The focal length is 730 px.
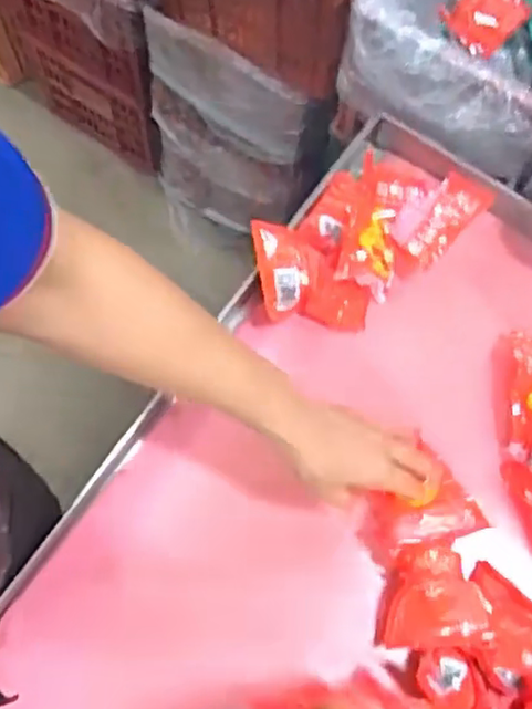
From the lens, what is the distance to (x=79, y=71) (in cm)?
151.4

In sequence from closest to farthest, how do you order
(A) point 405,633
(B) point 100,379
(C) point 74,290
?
(C) point 74,290 → (A) point 405,633 → (B) point 100,379

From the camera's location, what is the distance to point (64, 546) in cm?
65.8

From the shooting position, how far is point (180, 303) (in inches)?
18.67

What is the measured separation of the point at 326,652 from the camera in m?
0.635

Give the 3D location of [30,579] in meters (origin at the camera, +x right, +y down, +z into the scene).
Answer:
(-0.213, 0.204, 0.645)

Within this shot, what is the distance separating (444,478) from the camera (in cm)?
66.8

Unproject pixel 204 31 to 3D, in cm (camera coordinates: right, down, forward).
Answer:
(-10.1, -51.4, 120.5)

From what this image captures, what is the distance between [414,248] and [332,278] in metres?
0.088

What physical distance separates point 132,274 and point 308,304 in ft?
1.025

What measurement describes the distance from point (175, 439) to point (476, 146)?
528mm

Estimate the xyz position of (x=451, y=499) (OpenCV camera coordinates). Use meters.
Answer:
(0.168, 0.133, 0.662)

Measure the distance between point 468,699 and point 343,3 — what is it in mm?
883

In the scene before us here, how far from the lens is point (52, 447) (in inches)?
33.59

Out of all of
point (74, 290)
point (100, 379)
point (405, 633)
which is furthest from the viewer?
point (100, 379)

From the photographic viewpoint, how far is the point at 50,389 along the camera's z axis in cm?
85.7

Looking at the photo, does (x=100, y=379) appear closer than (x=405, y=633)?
No

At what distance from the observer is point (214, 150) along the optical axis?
1.420 metres

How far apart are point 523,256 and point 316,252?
221 mm

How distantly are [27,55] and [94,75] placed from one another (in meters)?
0.214

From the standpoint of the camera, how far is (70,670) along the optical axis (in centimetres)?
62.2
